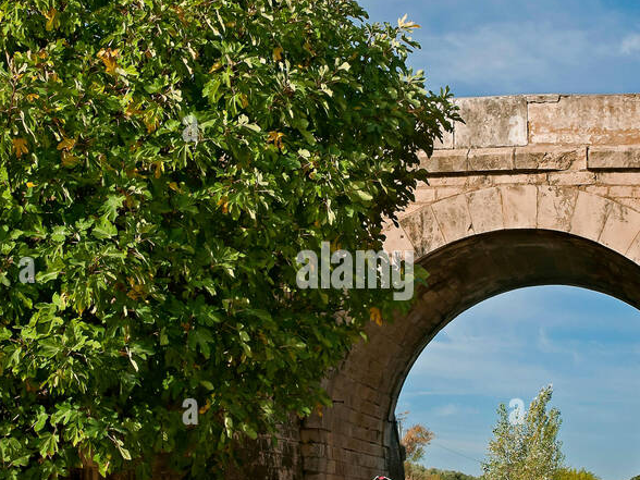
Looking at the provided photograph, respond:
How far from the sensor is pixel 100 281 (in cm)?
823

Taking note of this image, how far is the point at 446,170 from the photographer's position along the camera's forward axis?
55.0 feet

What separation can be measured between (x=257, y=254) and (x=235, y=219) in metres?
0.46

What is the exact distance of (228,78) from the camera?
9108mm

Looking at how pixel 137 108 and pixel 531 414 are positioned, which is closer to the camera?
pixel 137 108

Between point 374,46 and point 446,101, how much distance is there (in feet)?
3.24

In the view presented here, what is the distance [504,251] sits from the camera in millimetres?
17858

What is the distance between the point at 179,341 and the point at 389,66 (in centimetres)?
344

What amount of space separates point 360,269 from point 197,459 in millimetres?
2304

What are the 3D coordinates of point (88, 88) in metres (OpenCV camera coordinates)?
(-1.80, -1.17, 8.91)

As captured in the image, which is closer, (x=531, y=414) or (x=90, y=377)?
(x=90, y=377)

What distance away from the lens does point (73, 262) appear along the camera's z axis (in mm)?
8321

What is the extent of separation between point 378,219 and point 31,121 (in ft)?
13.4

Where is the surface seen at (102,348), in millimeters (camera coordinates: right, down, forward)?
(-1619, 815, 8369)

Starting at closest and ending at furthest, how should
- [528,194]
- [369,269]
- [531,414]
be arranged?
[369,269]
[528,194]
[531,414]

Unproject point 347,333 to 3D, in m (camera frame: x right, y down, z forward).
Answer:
(0.26, 0.87, 10.34)

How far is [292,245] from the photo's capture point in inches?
374

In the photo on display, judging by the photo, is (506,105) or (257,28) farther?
(506,105)

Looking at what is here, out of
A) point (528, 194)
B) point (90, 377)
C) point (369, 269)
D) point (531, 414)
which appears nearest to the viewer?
point (90, 377)

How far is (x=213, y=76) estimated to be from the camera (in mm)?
9327

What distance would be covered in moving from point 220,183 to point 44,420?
7.68ft

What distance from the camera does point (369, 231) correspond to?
1147 centimetres

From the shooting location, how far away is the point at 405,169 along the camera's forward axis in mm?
11901
